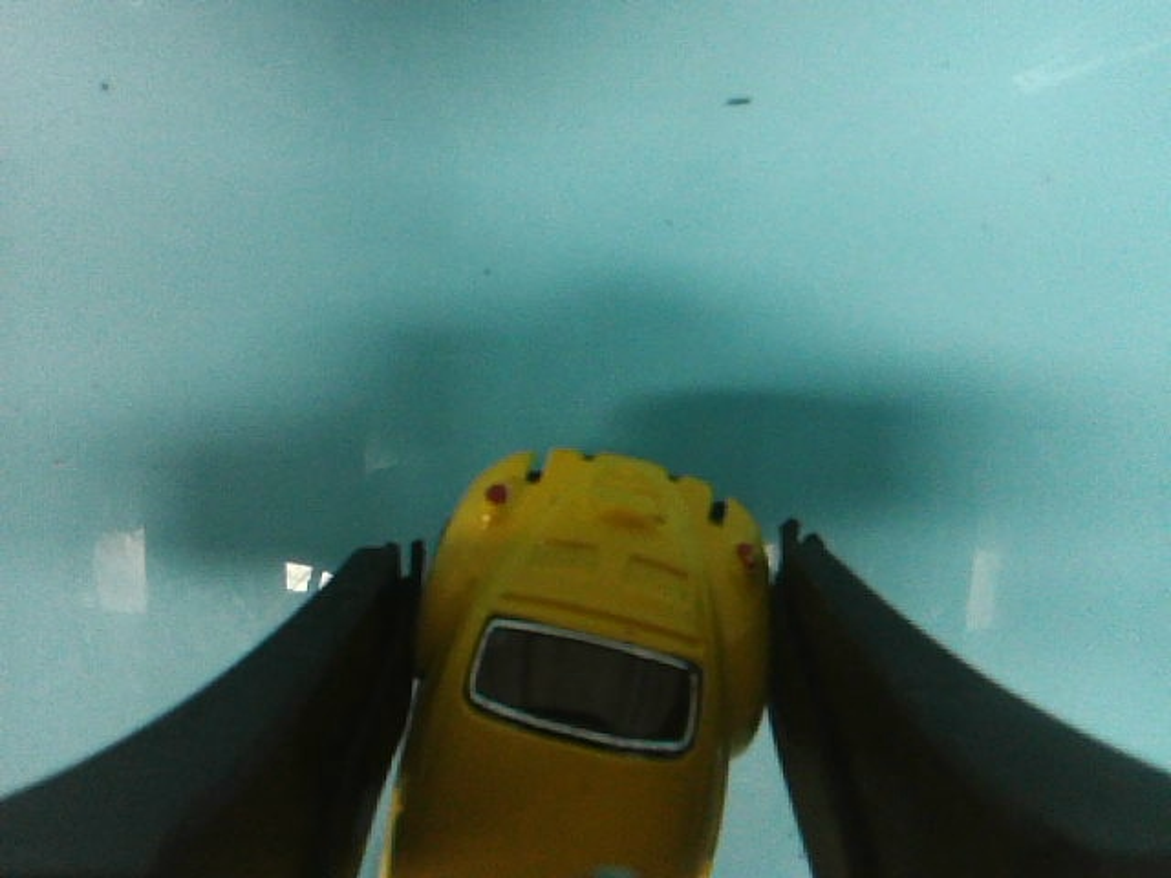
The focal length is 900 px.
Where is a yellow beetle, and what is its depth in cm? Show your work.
Location: (595, 617)
Endpoints: (418, 653), (762, 703)
Span in the image = sqrt((762 - 418)^2 + (703 - 653)^2) = 348 px
Real span ≈ 4.2 cm
Depth = focal length * real span / span in the image = 900 * 4.2 / 348 = 10.9 cm
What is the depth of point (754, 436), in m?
0.153
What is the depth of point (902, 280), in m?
0.152
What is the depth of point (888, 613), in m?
0.096
